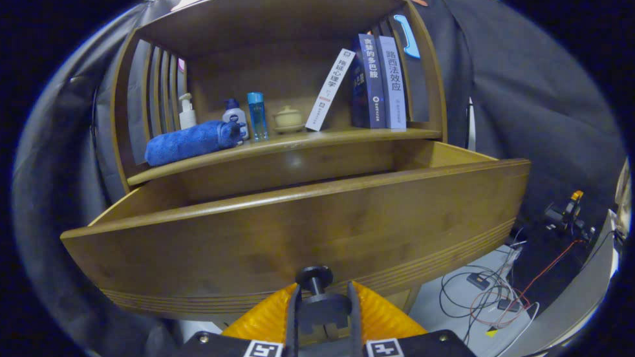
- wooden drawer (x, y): (309, 225)
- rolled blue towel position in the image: (189, 142)
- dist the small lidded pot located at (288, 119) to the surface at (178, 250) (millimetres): 440
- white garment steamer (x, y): White garment steamer not visible
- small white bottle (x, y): (235, 116)
